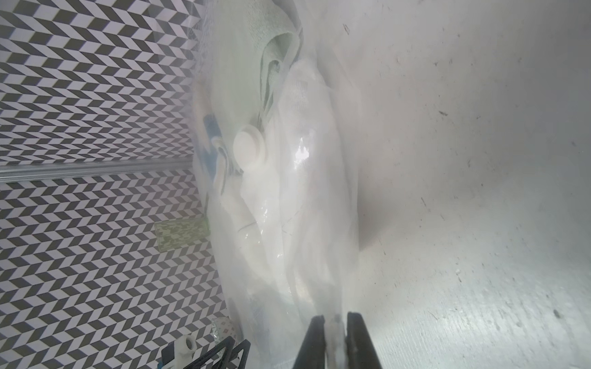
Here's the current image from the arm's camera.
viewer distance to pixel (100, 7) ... 408 millimeters.
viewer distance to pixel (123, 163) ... 764 millimeters.
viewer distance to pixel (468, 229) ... 120 millimeters.
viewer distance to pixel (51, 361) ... 572 millimeters.
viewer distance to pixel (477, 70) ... 108 millimeters.
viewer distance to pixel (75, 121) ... 586 millimeters.
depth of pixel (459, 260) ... 126 millimeters.
